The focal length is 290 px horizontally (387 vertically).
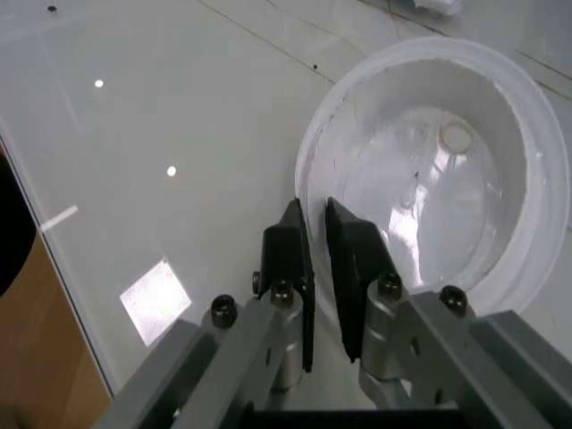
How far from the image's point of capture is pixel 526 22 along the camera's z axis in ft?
0.816

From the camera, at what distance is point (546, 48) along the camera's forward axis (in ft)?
0.755

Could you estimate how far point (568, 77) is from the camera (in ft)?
0.702
